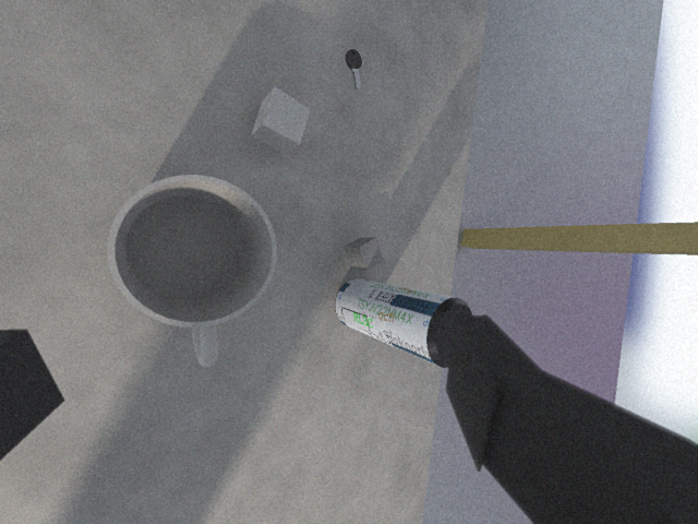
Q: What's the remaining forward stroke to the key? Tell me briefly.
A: Around 30.1 cm forward.
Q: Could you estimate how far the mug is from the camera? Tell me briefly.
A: 23.6 cm.
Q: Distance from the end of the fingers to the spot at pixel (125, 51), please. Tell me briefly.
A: 25.3 cm away.
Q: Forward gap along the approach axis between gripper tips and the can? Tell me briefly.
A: It's 13.6 cm.
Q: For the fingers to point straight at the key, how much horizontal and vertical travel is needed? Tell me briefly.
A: Roughly 3.4 cm right and 12.1 cm up.
